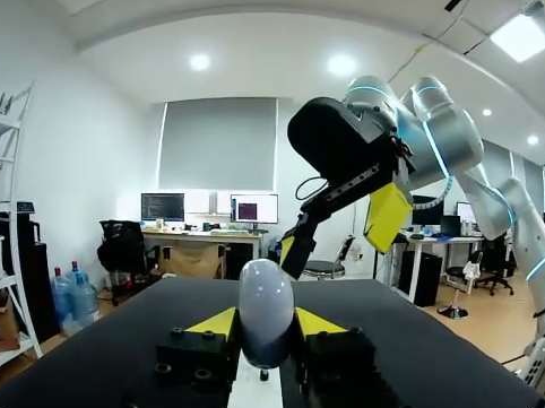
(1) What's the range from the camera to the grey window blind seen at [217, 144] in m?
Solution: 2.952
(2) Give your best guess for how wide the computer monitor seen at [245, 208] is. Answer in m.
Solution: 0.334
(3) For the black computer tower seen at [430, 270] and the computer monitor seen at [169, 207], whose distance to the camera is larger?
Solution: computer monitor
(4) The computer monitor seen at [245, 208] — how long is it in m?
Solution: 0.536
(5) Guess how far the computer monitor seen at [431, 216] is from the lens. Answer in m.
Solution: 2.391
